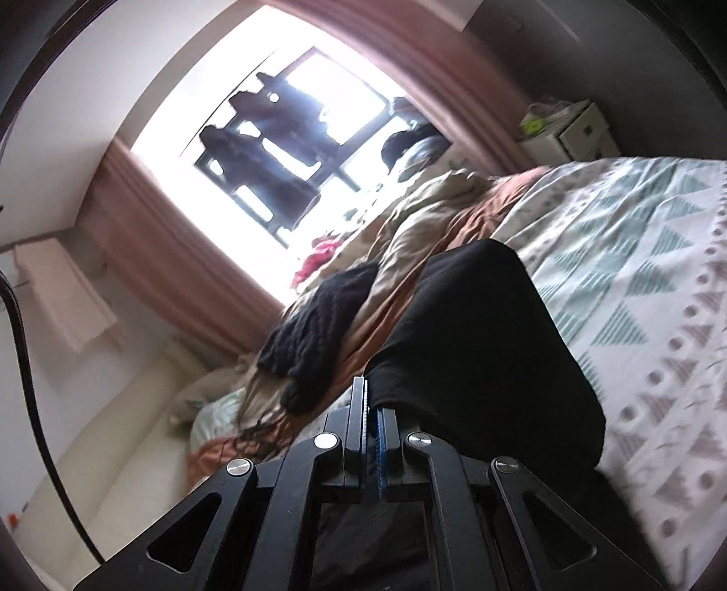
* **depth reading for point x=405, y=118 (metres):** 1.47
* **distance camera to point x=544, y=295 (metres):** 0.38
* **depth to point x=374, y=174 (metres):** 2.30
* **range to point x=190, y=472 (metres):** 0.81
